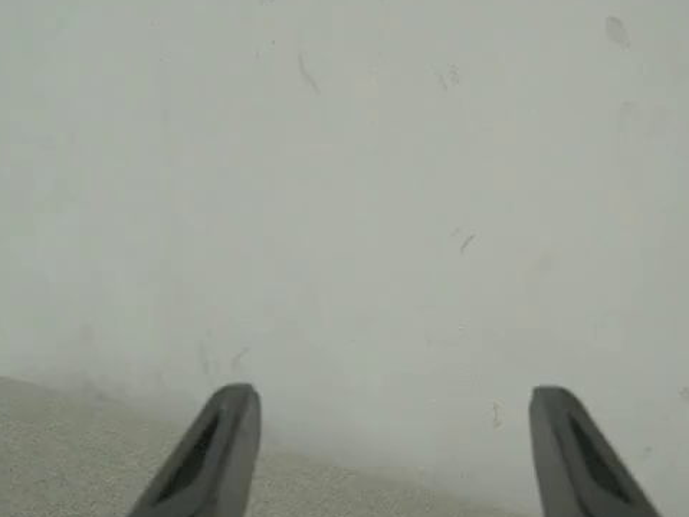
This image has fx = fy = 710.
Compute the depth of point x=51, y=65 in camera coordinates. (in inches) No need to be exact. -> Roughly 24 inches
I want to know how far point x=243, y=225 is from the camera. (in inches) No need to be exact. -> Roughly 22 inches
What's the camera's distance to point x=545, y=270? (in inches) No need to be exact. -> Roughly 18 inches
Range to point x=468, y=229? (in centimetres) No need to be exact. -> Roughly 47 centimetres
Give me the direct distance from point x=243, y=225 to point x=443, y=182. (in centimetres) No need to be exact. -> Roughly 17 centimetres
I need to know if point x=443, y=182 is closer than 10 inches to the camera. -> No
